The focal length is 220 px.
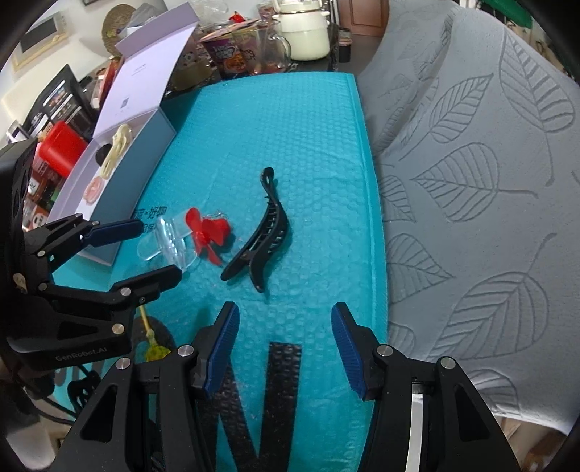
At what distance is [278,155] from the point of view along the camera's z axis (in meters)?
0.22

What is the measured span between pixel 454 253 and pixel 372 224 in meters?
0.12

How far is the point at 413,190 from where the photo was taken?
26.1cm

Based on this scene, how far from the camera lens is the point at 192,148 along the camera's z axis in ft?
0.85

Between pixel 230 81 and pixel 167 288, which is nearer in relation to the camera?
pixel 167 288

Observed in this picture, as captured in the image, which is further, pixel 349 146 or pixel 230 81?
pixel 230 81

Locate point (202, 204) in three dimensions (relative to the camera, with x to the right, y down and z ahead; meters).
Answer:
(-0.086, -0.045, 0.217)

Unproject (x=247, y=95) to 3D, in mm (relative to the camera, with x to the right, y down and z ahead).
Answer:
(-56, -227, 275)

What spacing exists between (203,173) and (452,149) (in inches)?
11.76

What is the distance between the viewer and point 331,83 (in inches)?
9.64

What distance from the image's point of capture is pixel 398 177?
0.972 ft

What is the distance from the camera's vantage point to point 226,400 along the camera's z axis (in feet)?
0.47

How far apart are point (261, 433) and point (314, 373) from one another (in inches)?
2.64

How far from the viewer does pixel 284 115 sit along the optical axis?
0.794 feet

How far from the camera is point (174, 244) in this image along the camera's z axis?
0.616ft

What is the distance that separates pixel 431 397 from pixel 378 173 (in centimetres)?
36.4

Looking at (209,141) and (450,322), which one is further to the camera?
(209,141)
